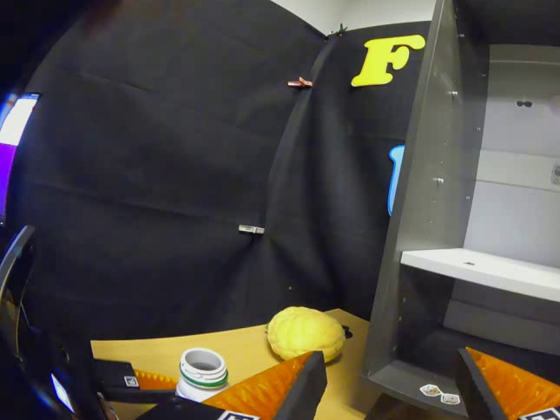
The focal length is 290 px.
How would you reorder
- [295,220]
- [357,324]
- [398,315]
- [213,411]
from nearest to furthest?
[213,411] < [398,315] < [357,324] < [295,220]

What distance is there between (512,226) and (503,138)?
210 mm

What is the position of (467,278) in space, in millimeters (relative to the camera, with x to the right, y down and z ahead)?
(185, 81, 225)

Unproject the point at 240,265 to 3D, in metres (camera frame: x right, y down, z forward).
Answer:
(-0.149, 0.219, 0.983)

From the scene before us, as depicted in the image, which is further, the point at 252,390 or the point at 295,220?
the point at 295,220

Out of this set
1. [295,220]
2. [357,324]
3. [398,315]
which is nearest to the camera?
[398,315]

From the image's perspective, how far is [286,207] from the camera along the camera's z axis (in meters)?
1.000

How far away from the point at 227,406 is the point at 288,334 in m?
0.459

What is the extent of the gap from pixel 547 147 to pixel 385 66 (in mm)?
723

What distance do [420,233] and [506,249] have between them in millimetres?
236

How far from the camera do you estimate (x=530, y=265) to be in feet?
0.963

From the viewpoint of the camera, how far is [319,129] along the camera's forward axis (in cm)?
97.9

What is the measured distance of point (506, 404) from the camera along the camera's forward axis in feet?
0.164

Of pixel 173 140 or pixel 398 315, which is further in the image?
pixel 173 140

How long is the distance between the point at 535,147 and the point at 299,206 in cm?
74.7

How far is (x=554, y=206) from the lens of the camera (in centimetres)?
30.9

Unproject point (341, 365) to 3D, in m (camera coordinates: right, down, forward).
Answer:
(0.099, 0.363, 0.484)

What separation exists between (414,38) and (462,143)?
783mm

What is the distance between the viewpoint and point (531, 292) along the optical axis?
16.8cm

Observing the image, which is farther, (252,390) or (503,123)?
(503,123)

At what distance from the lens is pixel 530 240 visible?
338 millimetres

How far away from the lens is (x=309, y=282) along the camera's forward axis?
2.952 feet

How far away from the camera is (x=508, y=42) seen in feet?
1.329
